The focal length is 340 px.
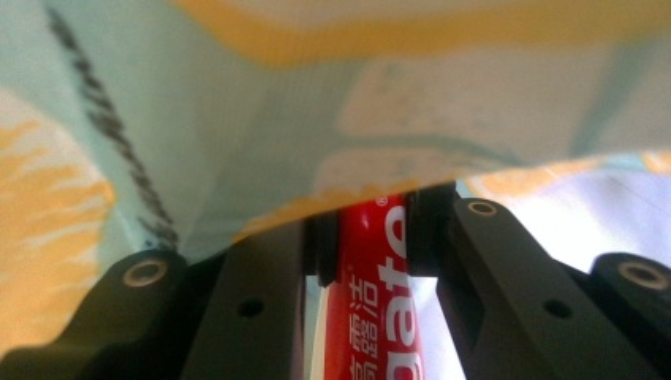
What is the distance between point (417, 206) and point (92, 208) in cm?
11.8

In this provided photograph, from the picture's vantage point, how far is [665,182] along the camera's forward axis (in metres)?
0.189

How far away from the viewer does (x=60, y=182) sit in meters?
0.122

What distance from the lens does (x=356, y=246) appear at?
0.284ft

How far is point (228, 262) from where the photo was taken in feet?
0.212

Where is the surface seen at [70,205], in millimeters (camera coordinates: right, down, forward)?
(-97, 5, 124)

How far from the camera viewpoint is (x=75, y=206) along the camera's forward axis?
0.410 feet

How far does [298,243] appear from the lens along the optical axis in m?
0.071

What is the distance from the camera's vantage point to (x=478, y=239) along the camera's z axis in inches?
2.69

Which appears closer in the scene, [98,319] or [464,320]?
[98,319]

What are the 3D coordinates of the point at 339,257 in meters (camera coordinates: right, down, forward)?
(0.001, 0.017, 0.090)

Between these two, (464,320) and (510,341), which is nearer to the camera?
(510,341)

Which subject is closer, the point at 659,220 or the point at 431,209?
the point at 431,209

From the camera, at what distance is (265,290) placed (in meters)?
0.058

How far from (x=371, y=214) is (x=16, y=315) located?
121 millimetres

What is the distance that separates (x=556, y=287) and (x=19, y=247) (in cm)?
15.5

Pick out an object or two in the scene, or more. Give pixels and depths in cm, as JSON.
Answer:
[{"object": "red box", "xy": [372, 277], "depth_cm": 8.4}]
